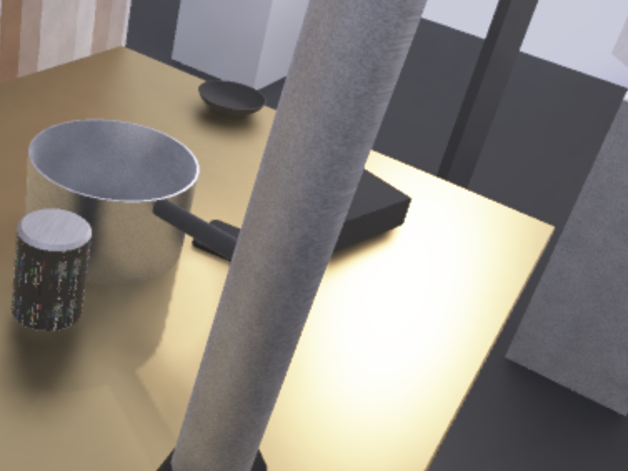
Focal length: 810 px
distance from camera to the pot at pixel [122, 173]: 105.3 cm
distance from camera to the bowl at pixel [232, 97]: 144.2 cm
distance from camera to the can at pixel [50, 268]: 78.1 cm
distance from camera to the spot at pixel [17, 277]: 80.0 cm
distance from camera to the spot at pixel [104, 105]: 130.7 cm
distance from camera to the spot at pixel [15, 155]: 110.7 cm
